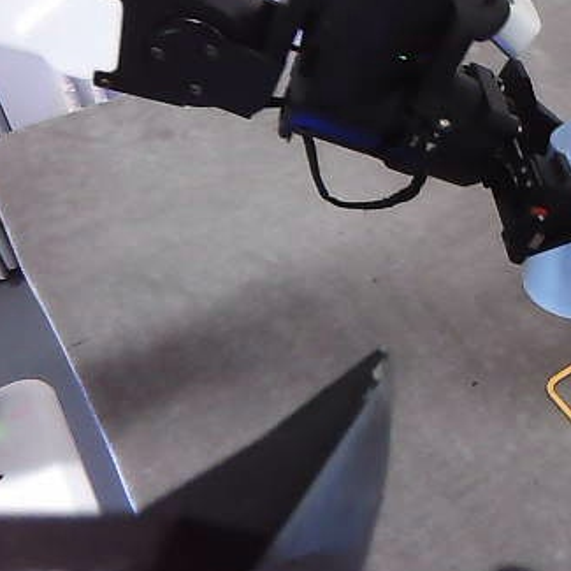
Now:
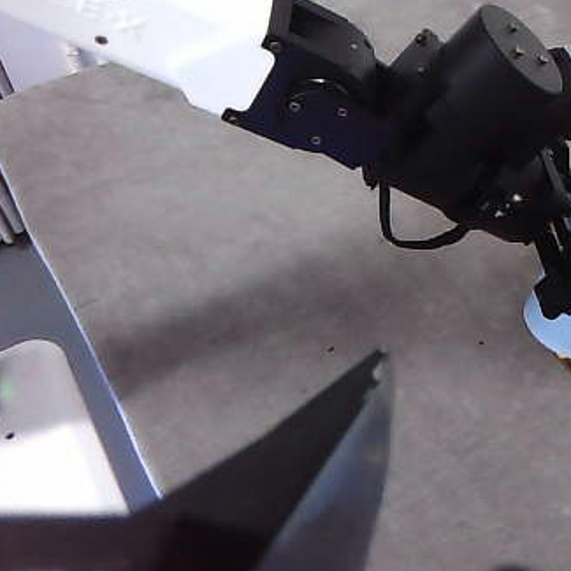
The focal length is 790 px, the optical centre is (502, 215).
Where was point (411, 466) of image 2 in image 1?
[403, 509]
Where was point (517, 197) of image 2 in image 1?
moved
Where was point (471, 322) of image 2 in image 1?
[464, 362]
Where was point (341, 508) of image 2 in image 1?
on the gripper
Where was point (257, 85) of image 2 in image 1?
moved
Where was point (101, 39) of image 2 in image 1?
moved
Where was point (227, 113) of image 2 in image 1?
moved
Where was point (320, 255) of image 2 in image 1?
[314, 295]
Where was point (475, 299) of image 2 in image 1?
[468, 339]
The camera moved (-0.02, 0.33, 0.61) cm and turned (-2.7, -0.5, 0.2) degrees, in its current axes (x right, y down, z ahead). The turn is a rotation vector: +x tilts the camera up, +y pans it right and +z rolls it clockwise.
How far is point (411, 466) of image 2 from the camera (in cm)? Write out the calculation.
Match in image 1: (403, 509)
Lens distortion: small
Corrected for the turn = (403, 509) rotated by (2.7, 0.5, -0.2) degrees = (412, 467)
Parallax in x = 412 − 411 = 1 px, too small to triangulate
Depth ≈ 57.5 cm
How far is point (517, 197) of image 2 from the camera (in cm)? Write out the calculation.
Match in image 1: it moved, so can't triangulate
Depth ≈ 44.1 cm
